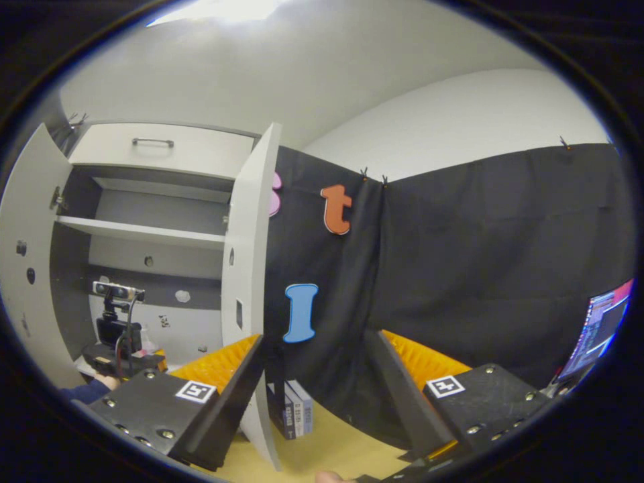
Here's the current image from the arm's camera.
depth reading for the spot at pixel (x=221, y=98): 143.8 cm
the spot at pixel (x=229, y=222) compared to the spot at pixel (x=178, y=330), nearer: the spot at pixel (x=229, y=222)
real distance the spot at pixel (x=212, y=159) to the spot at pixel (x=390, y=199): 98.3 cm
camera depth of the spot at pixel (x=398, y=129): 143.7 cm
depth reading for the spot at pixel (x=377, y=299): 105.8 cm
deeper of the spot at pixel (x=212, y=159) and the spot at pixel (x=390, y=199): the spot at pixel (x=390, y=199)
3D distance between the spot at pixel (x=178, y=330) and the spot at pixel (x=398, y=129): 196.6 cm
